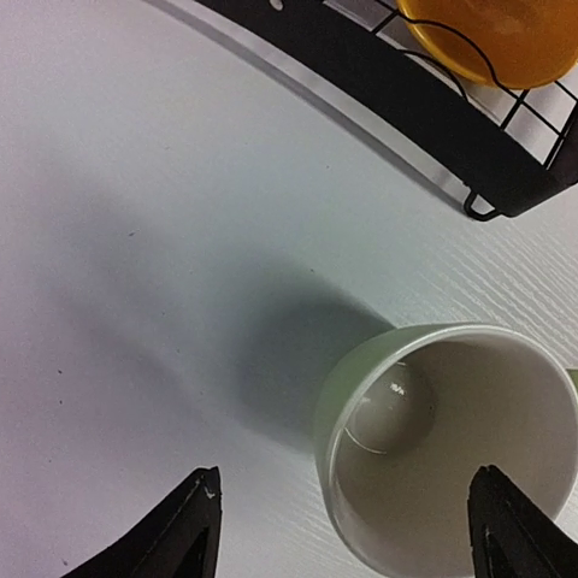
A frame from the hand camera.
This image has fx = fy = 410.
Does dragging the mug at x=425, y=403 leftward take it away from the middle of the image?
no
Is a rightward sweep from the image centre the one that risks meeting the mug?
yes
